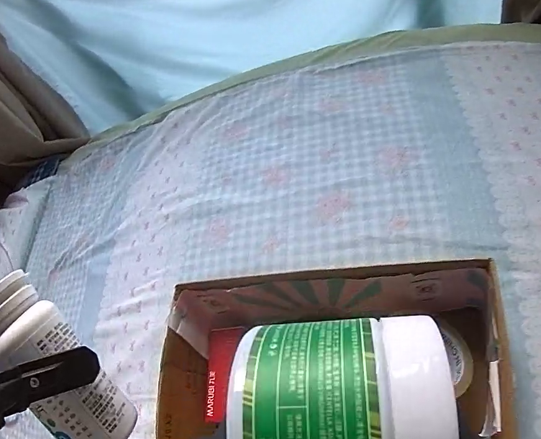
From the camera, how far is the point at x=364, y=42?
67.6 cm or so.
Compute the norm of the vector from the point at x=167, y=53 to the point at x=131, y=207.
Close to 53.0 cm.
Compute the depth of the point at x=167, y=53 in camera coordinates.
Its depth is about 97.0 cm.
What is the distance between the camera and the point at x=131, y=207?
Looks like 68.0 cm.
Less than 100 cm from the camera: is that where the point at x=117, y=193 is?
Yes.
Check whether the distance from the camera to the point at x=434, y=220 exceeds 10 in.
Yes.
